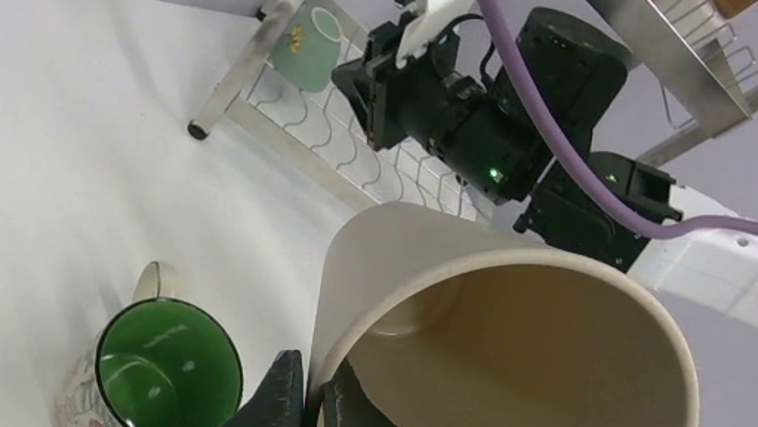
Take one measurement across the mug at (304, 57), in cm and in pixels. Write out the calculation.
Physical size: about 9.1 cm
Endpoints: (292, 83), (328, 12)
Apparent size = sqrt((328 - 292)^2 + (83 - 12)^2) = 80 px
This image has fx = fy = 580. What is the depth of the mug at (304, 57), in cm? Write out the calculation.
Distance from the camera = focal length * physical size / apparent size = 580 * 9.1 / 80 = 66.0 cm
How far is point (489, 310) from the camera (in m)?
0.200
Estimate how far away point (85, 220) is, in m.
0.502
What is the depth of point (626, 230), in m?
0.360
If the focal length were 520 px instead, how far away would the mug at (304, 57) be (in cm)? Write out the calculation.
Distance from the camera = focal length * physical size / apparent size = 520 * 9.1 / 80 = 59.1 cm
